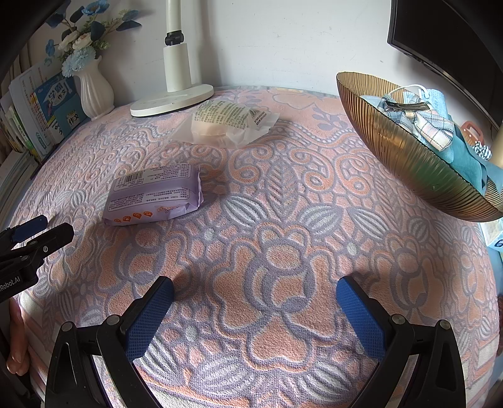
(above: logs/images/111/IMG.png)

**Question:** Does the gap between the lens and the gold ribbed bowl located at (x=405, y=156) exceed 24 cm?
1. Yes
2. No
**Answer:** 2.

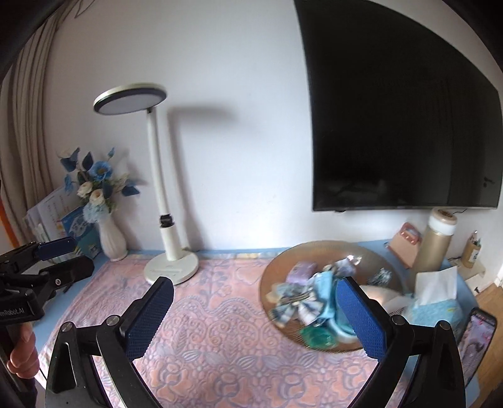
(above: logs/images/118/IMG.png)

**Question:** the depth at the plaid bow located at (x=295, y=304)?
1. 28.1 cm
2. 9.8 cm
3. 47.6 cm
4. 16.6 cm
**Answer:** 1.

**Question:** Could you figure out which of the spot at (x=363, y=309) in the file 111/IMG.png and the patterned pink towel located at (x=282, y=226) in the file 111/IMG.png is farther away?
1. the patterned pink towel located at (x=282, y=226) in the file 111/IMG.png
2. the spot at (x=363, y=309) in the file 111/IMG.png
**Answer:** 1.

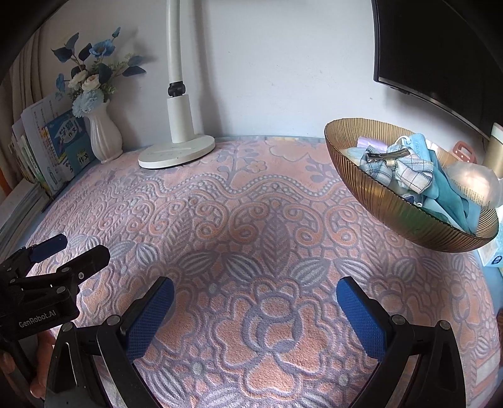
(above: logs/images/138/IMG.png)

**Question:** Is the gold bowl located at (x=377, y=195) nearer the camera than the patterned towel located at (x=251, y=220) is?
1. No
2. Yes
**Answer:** 2.

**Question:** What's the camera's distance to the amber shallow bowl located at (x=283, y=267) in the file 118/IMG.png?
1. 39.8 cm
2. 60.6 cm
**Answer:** 1.

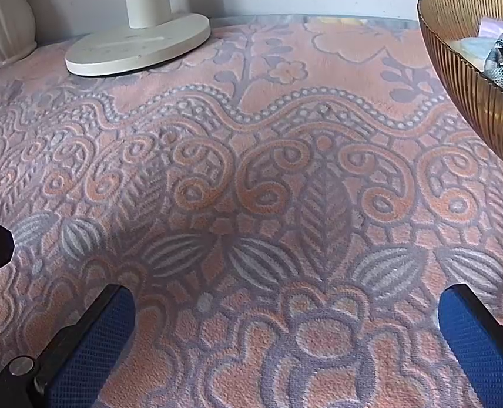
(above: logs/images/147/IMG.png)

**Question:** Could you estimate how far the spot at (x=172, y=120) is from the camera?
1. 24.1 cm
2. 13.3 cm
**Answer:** 1.

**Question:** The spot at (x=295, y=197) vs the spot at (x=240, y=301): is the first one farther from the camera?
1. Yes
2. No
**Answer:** 1.

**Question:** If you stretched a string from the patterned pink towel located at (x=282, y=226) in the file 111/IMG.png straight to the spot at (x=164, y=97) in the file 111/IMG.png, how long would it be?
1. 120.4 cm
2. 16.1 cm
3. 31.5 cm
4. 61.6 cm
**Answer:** 3.

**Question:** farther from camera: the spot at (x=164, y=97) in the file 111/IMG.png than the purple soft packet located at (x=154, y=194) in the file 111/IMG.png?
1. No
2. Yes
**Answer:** 2.

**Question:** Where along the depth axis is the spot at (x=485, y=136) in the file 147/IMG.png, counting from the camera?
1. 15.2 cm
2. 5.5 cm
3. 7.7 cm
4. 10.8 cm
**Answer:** 1.

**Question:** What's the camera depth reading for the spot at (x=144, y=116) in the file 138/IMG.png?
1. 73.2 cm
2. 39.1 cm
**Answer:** 2.

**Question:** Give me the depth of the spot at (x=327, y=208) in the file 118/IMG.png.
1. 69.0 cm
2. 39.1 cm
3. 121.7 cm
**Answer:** 2.

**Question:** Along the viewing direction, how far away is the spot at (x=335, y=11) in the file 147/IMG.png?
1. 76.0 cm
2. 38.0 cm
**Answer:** 2.

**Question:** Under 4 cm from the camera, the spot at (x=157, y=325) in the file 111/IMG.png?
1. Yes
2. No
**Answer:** 2.

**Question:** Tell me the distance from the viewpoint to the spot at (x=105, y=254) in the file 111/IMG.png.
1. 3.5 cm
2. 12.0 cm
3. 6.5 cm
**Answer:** 2.

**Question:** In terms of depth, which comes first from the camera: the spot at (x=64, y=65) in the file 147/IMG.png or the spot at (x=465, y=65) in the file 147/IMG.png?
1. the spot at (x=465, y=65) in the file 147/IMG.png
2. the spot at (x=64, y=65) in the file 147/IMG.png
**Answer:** 1.

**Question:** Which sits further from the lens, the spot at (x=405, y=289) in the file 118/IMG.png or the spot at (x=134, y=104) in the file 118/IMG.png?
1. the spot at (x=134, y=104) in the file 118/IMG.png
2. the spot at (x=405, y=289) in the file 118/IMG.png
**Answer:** 2.

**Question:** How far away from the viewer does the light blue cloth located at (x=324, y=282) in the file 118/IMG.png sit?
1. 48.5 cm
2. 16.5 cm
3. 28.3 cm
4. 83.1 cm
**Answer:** 3.

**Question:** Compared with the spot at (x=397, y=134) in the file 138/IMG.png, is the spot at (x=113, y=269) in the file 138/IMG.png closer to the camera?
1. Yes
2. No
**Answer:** 1.

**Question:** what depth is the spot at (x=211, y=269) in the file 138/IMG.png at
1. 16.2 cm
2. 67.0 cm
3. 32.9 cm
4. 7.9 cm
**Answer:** 1.

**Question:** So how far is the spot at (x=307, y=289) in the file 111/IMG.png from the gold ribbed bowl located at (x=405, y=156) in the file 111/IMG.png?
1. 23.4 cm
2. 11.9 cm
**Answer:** 2.

